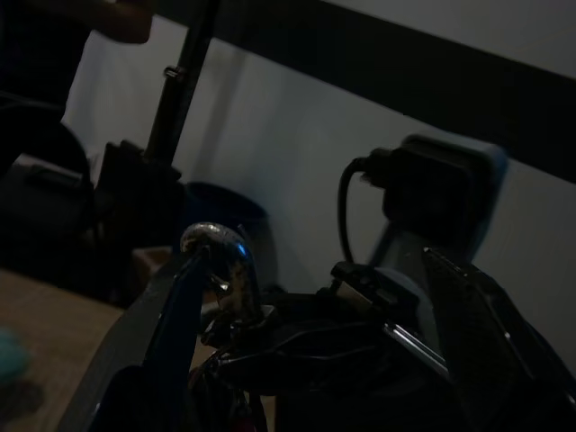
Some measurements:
<question>Answer this for the image: the surface at (155, 305) closer to the camera than the clasp at (221, 256)?</question>
<answer>yes</answer>
<question>Tell me: the surface at (388, 327) or the surface at (429, 13), which is nearer the camera? Use a full sentence.</question>
<answer>In the depth comparison of the surface at (388, 327) and the surface at (429, 13), the closer one is the surface at (388, 327).</answer>
<question>What's the camera's distance to the surface at (290, 296)? I need it in mm. Use a full sentence.</question>
<answer>Judging by eye, the surface at (290, 296) is 137 millimeters from the camera.</answer>
<question>What's the camera's distance to the surface at (231, 303)? I need it in mm. Use a full sentence.</question>
<answer>The depth of the surface at (231, 303) is 109 millimeters.</answer>
<question>what depth is the surface at (212, 239) at
I need it in mm. Use a full sentence.</question>
<answer>The surface at (212, 239) has a depth from the camera of 101 millimeters.</answer>
